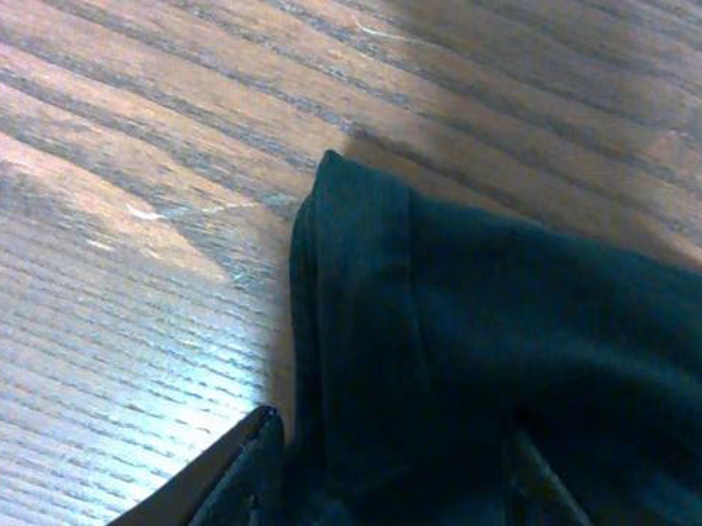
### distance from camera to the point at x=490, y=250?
I'd say 109 mm.

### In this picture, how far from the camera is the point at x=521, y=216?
About 111 mm.

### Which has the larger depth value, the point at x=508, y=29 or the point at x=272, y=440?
The point at x=508, y=29 is further away.

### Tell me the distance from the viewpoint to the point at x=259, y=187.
Somewhere near 114 mm.

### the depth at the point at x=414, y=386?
Roughly 109 mm from the viewpoint.

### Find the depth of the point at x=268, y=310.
The point at x=268, y=310 sits about 113 mm away.

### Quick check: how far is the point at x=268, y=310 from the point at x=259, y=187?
Looks like 29 mm.

